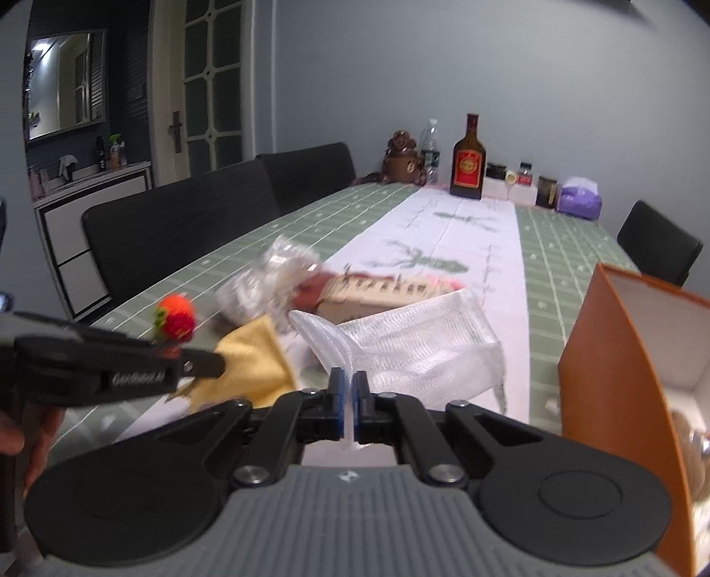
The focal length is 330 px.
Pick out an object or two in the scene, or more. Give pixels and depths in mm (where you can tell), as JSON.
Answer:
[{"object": "clear bubble-wrap bag", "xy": [417, 345]}, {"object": "orange box", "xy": [621, 354], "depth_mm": 156}]

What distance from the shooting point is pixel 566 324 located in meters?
0.351

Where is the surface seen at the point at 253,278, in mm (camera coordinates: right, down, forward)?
(-92, -19, 307)

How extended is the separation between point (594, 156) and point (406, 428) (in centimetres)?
115.0

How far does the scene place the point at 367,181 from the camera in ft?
3.294

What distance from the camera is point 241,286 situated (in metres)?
0.302

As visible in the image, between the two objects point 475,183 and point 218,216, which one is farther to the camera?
point 475,183

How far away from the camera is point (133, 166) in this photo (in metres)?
1.480

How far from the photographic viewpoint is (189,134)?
153.3cm

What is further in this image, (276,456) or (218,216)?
(218,216)

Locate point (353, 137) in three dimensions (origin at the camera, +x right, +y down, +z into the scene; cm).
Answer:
(1.3, -58.2, 109.9)

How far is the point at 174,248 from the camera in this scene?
47.5cm

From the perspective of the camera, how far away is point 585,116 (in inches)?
28.72

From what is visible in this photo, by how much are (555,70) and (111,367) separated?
1.203 m

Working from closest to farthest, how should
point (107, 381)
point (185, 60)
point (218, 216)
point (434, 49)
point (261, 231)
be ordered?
point (107, 381)
point (218, 216)
point (261, 231)
point (434, 49)
point (185, 60)

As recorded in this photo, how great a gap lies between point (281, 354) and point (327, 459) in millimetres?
82

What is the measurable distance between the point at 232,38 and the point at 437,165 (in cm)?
119.0

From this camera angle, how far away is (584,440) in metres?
0.172
